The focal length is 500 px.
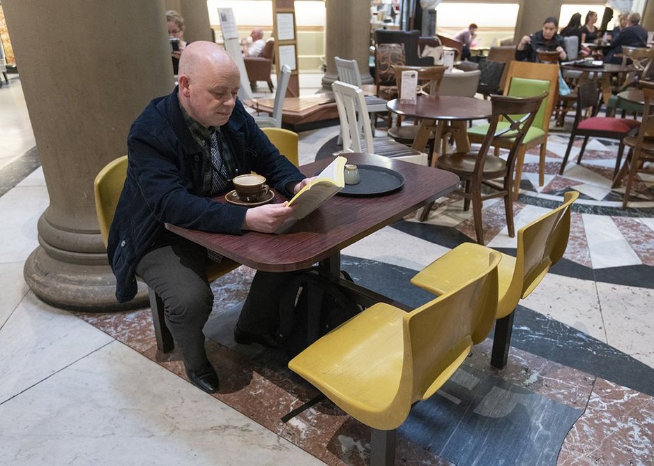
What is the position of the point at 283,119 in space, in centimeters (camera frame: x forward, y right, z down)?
(606, -52, -136)

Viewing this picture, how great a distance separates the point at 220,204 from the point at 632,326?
214 centimetres

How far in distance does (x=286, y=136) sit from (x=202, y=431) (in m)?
1.42

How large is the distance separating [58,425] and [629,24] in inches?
416

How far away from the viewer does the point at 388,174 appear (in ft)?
6.68

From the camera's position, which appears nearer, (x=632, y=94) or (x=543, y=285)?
(x=543, y=285)

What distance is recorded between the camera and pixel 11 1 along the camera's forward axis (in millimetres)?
2238

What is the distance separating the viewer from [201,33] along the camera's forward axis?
9.36 meters

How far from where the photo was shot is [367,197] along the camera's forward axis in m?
1.82

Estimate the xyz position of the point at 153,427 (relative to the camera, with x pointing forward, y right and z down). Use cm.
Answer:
(187, -64, 72)

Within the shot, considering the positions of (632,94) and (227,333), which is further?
(632,94)

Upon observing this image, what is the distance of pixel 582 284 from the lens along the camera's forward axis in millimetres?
2898

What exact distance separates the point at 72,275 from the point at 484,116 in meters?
2.75

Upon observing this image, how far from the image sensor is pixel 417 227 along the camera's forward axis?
3.64 meters

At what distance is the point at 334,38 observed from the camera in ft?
26.0

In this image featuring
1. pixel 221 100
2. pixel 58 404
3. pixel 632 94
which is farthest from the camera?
pixel 632 94

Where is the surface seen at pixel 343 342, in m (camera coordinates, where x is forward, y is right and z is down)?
(1.60, 0.05, 0.35)

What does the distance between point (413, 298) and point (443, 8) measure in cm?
1245

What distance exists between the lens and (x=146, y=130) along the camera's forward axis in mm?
1709

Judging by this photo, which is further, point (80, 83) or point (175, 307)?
point (80, 83)

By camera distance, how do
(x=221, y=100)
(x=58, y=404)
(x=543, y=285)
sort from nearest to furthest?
1. (x=221, y=100)
2. (x=58, y=404)
3. (x=543, y=285)

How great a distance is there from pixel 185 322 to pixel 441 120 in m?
2.43

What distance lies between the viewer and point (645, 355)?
2.29 m
